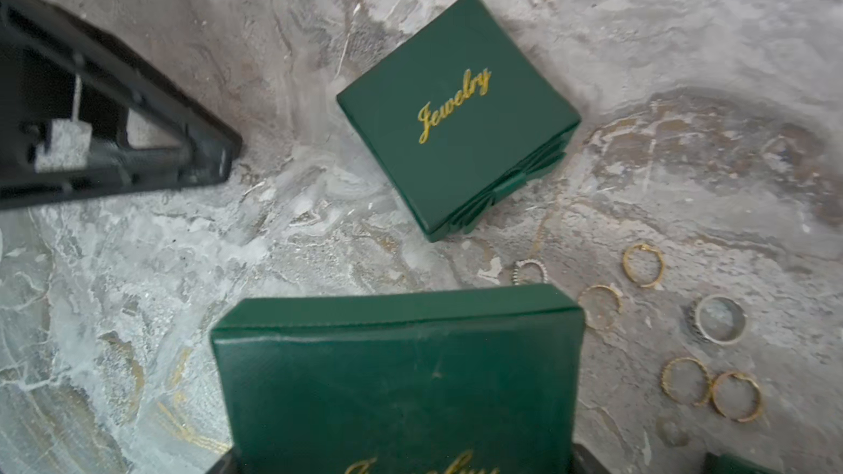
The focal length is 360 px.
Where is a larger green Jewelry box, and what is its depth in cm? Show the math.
Location: (465, 125)
Edge pixels: (401, 45), (514, 190)
Size in pixels = √((514 - 401)² + (190 - 45)²) = 184 px
True size ≈ 8.9 cm
Depth = focal length × true size / size in pixels = 360 × 8.9 / 184 = 17.4 cm
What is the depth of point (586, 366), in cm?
17.8
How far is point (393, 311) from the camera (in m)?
0.080
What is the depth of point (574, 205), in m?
0.191
